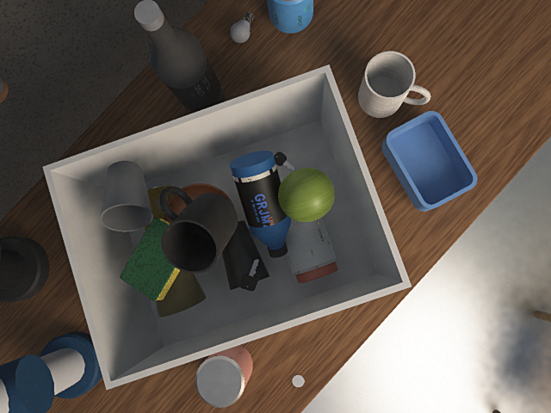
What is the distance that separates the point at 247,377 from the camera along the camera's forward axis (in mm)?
715

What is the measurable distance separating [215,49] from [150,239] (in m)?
0.389

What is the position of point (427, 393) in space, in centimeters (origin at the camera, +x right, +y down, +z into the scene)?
(54.2, 66.7, 166.3)

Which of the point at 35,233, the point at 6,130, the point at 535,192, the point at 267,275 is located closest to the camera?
the point at 267,275

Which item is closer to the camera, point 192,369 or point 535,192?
point 192,369

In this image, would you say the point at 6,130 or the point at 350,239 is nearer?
the point at 350,239

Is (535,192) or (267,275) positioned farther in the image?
(535,192)

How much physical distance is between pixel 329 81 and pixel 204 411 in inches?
22.53

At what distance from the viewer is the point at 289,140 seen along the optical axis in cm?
81.9

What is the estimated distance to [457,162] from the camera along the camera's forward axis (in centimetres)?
77.5

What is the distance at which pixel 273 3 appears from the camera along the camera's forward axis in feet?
2.465

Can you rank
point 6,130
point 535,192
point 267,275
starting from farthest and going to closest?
1. point 535,192
2. point 6,130
3. point 267,275

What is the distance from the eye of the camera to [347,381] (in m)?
1.686

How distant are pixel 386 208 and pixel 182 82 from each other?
395mm

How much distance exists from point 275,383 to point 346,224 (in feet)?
0.959

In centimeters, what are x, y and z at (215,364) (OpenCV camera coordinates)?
(-8.8, 23.2, 68.5)

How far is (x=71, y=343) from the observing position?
2.552ft

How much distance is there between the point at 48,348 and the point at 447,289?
4.456 feet

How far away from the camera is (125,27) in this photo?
0.987 meters

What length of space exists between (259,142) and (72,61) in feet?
1.418

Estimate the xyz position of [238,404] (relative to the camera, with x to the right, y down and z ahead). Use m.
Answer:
(-0.063, 0.333, 0.784)

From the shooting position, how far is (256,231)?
69.3 centimetres

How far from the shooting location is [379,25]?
832 millimetres
